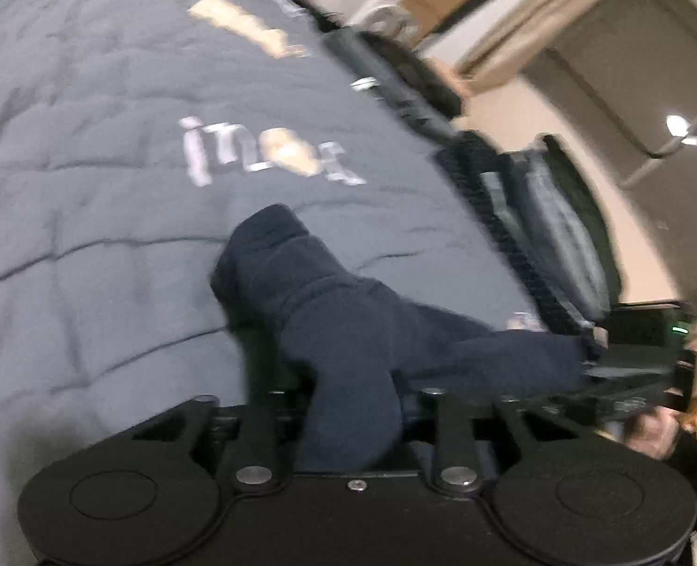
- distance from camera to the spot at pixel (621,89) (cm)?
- roughly 107.1 cm
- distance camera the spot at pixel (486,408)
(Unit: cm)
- roughly 8.8 cm
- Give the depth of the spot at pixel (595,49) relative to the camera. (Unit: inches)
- roughly 43.0 in
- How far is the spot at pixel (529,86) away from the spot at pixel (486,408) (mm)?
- roughly 1794 mm
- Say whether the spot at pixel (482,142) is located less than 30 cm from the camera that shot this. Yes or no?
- no
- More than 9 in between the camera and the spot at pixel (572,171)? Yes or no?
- yes
